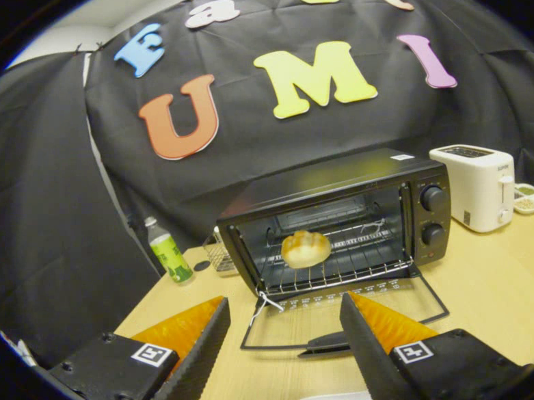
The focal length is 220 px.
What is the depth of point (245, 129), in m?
0.636
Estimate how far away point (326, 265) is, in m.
0.361
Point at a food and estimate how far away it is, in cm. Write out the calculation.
Position in the image: (305, 248)
Opposite edges: (281, 249), (331, 249)
Size in pixels = 331 − 281 = 50 px
True size ≈ 7.3 cm
Depth = focal length × true size ÷ size in pixels = 220 × 7.3 ÷ 50 = 32.1 cm
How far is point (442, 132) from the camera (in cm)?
57.0
